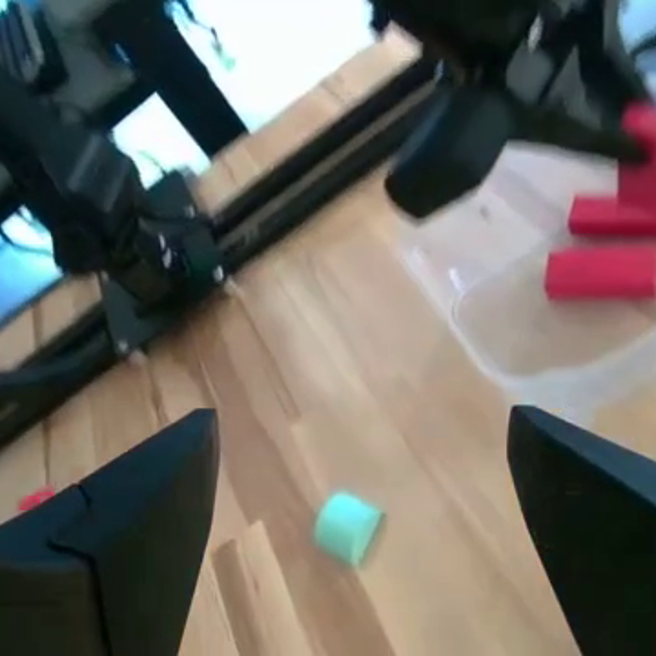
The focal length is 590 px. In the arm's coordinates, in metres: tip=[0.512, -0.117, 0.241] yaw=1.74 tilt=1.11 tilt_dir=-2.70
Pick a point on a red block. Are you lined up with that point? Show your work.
Red block: at (591, 272)
Spot straight below the gripper: below the image
Gap right in the image ≈ 0.063 m
Gap up in the image ≈ 0.195 m
Image right, in the arm's axes = (cos(yaw), sin(yaw)) = (cos(1.74), sin(1.74)) = (-0.168, 0.986)
Image up, in the arm's axes = (-sin(yaw), cos(yaw)) = (-0.986, -0.168)
Move = gap right × image right + gap up × image up = 0.063 × (-0.168, 0.986) + 0.195 × (-0.986, -0.168) = (-0.203, 0.029) m
New position = tip + move = (0.512, -0.117) + (-0.203, 0.029) = (0.309, -0.088) m
Distance to move = √((-0.203)² + 0.029²) = 0.205 m
Lined up (within 0.02 m)? 0.205 ≥ 0.02, so no
